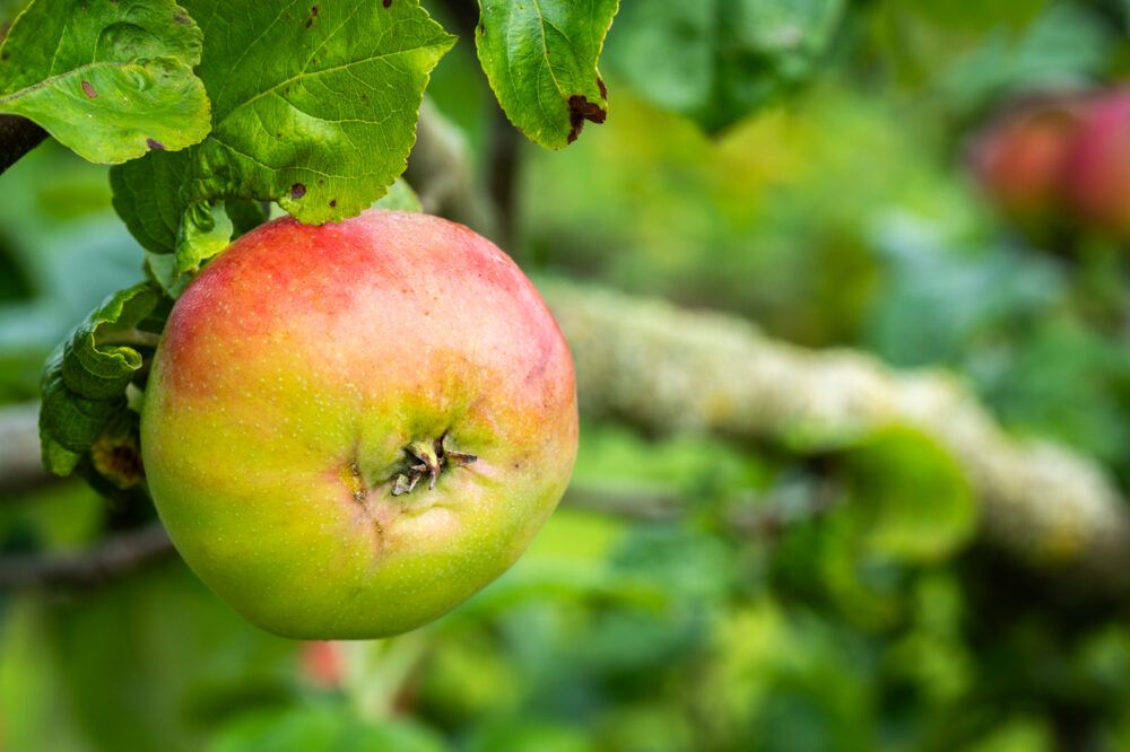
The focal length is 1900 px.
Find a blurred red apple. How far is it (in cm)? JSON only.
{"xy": [1029, 158], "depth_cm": 92.7}
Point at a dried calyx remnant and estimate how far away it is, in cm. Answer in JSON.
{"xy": [428, 464], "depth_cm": 32.0}
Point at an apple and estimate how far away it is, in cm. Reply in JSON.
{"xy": [358, 423], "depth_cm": 31.3}
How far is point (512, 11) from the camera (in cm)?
32.4
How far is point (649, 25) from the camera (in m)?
0.49
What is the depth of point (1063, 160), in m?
0.92
